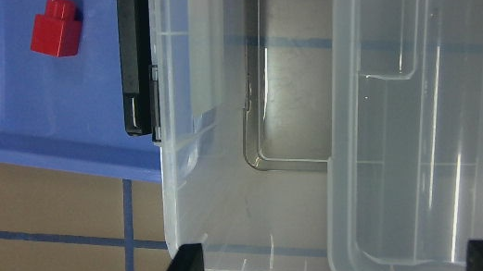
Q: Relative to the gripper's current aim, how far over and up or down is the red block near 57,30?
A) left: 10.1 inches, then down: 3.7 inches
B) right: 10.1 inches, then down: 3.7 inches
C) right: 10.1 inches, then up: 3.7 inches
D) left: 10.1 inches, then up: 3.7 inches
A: D
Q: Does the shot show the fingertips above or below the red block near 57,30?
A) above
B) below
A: B
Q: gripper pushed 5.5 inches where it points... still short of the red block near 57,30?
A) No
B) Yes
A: B
